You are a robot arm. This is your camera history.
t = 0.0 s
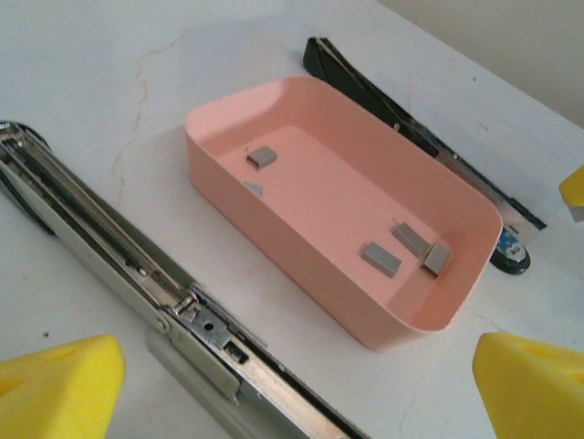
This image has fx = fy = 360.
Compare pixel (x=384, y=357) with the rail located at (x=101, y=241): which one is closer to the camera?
rail located at (x=101, y=241)
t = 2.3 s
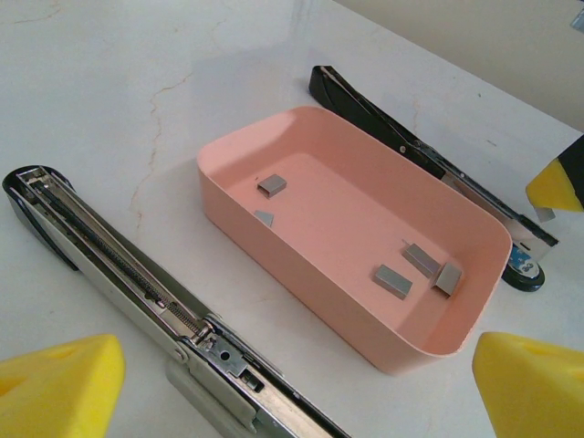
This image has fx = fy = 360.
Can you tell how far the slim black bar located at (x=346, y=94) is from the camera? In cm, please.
35.3
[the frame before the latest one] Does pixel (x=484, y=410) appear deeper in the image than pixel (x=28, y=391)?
yes
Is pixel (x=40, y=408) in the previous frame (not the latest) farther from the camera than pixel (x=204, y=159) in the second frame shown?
no
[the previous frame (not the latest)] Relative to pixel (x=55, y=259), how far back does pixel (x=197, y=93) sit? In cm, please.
12.0
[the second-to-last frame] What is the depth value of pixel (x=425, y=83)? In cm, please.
44.3
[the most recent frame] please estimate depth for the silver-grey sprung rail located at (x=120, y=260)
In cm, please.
17.6
